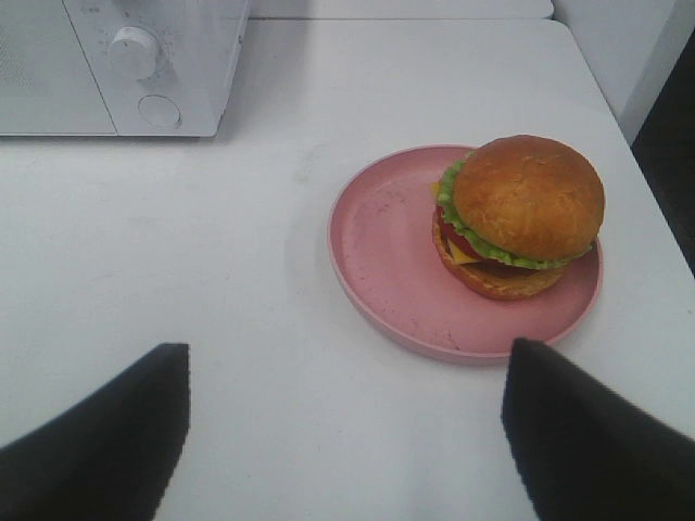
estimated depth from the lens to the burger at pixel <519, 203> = 35.1 cm
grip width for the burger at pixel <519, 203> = 12.0 cm
